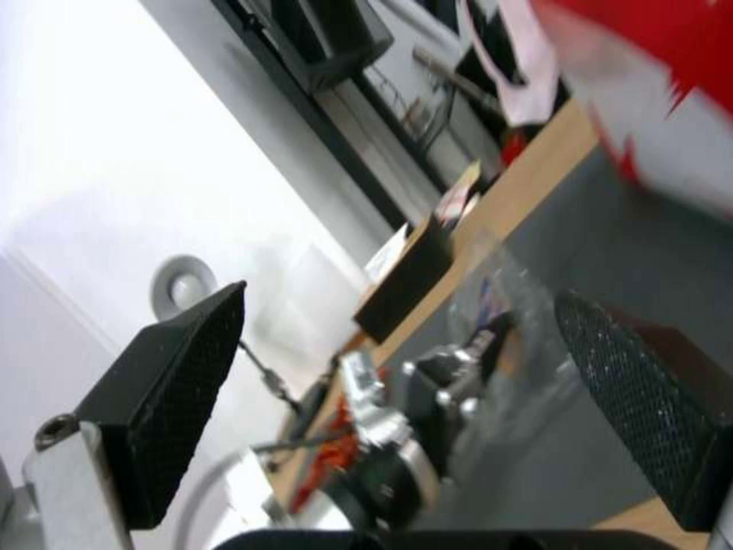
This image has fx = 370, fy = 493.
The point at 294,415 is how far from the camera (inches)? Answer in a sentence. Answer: From the viewpoint of this photo, the point at 294,415 is 40.4 in away.
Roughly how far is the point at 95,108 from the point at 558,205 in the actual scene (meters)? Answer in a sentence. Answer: The distance of the point at 95,108 from the point at 558,205 is about 1.050 m.
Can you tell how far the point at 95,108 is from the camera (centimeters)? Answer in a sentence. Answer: The point at 95,108 is at a depth of 91.1 cm.
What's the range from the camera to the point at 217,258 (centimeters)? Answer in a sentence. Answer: The estimated depth of the point at 217,258 from the camera is 101.8 cm.
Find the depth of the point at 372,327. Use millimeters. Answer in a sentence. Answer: In camera coordinates, the point at 372,327 has a depth of 794 mm.
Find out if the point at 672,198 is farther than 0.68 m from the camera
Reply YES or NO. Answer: NO.
